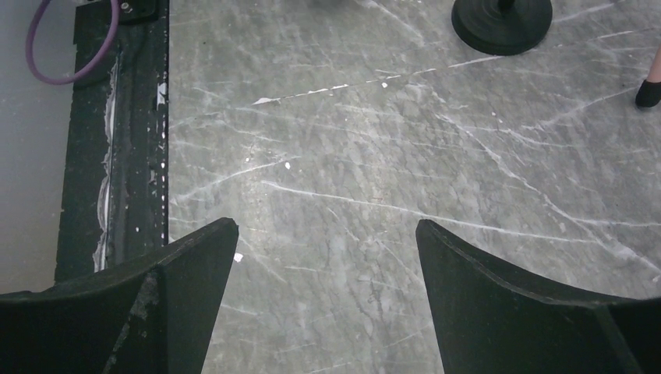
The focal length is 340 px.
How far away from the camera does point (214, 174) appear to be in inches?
14.47

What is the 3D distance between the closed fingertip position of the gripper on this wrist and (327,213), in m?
0.194

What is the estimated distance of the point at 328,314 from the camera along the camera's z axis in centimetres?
31.3

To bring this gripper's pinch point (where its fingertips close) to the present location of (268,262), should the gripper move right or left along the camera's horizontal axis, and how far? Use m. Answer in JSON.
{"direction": "left", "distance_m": 0.061}

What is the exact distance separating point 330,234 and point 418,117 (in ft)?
0.521

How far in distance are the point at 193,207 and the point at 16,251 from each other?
0.195m

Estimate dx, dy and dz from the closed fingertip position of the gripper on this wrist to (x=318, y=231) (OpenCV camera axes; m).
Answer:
(-0.012, 0.027, 0.189)

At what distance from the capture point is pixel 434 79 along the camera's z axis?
38.0 cm

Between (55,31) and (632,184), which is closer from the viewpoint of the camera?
(632,184)

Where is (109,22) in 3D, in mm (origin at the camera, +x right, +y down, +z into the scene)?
(-303, -218, 446)

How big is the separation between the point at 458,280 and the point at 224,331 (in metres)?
0.282

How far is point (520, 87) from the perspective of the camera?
368mm

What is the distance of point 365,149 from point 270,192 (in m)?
0.111

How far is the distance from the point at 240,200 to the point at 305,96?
0.139m

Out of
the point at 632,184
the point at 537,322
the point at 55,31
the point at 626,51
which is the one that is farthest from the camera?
the point at 55,31

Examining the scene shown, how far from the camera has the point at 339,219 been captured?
1.116ft

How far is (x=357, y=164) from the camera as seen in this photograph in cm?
35.7

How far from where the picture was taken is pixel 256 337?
12.28 inches

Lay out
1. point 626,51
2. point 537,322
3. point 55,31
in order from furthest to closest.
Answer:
point 55,31
point 626,51
point 537,322

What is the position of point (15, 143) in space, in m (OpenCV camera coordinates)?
(-0.384, -0.050, 0.400)

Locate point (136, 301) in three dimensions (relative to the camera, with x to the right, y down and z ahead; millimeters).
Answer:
(-47, 27, 78)

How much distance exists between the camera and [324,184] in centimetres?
35.3

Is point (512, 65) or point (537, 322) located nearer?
point (537, 322)

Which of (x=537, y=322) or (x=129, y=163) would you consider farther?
(x=129, y=163)

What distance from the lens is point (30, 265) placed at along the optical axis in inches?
13.80

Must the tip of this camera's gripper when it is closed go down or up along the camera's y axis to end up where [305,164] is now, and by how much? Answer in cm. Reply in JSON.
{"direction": "up", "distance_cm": 4.1}

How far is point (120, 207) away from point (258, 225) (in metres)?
0.156
